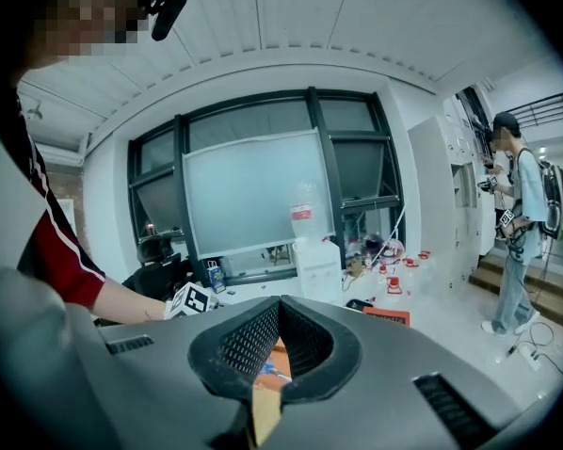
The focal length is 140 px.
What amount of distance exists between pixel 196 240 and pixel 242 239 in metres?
0.565

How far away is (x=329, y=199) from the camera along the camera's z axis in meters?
1.488

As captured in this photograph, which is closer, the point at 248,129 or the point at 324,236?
the point at 324,236

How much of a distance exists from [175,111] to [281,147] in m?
1.390

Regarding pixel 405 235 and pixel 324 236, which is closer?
pixel 324 236

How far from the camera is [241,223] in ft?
4.999

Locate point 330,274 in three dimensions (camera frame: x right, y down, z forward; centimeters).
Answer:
(35.6, 35.8, 96.4)

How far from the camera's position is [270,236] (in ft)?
5.090

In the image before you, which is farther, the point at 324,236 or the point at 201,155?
the point at 201,155

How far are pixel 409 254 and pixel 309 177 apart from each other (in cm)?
158.4

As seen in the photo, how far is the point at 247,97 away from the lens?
1.313 m

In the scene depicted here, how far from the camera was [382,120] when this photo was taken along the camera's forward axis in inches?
53.47

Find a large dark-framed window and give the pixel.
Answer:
(249,123)

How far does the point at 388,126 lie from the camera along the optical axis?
4.341 ft

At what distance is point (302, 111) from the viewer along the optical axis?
1.473 meters

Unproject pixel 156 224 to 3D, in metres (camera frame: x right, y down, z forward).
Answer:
(-1.743, -0.007, 1.625)

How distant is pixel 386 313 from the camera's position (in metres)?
0.380

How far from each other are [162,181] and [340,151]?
2166mm
